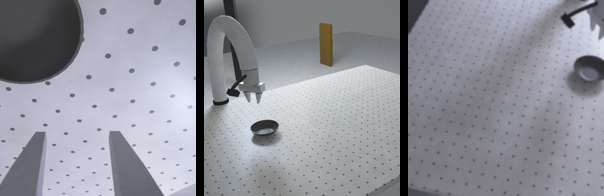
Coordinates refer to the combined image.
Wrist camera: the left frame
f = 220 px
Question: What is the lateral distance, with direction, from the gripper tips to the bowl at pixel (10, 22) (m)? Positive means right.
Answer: -0.068

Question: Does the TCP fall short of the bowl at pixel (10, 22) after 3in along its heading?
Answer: yes

